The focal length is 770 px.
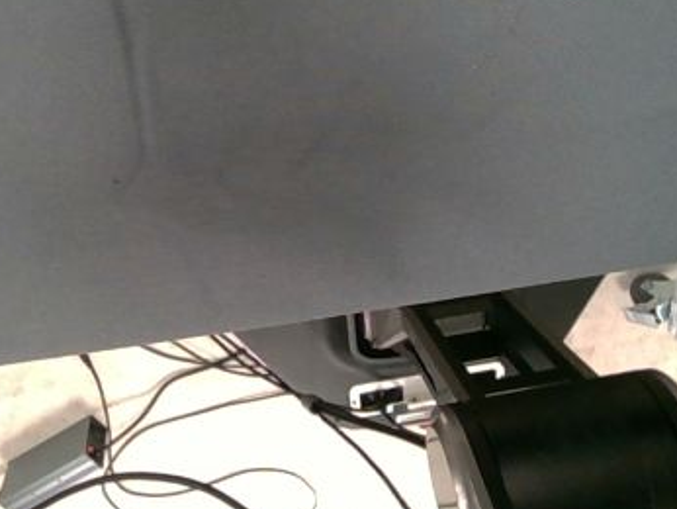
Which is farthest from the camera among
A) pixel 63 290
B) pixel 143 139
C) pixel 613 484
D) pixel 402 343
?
pixel 402 343

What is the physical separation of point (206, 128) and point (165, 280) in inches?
2.16

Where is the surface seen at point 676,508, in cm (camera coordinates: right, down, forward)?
(22.2, 16.7, 53.9)

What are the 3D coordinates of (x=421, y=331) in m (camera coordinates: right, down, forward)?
(0.079, 0.074, 0.765)

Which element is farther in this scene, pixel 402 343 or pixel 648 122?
pixel 402 343

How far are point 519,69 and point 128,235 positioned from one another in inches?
5.10

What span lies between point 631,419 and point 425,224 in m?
0.36

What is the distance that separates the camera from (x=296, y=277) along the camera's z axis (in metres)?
0.26

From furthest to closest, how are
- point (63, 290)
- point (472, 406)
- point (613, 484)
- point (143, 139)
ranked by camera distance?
point (472, 406)
point (613, 484)
point (63, 290)
point (143, 139)

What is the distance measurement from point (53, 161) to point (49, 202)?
0.01 meters

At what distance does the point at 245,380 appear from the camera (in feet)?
3.92

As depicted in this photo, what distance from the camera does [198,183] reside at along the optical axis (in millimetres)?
230

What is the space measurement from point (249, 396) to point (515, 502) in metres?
0.73

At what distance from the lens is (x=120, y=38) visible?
203 mm

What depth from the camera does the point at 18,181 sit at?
0.22 meters

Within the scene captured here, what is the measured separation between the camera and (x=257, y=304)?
0.845 feet

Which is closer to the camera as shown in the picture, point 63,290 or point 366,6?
point 366,6

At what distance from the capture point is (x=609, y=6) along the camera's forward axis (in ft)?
0.74

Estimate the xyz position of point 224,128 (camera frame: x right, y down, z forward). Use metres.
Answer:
(-0.034, -0.037, 0.223)

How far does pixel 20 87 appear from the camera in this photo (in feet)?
0.67

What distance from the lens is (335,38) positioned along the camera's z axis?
0.21 metres

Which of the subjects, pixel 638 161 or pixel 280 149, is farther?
pixel 638 161

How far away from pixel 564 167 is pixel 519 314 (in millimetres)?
549
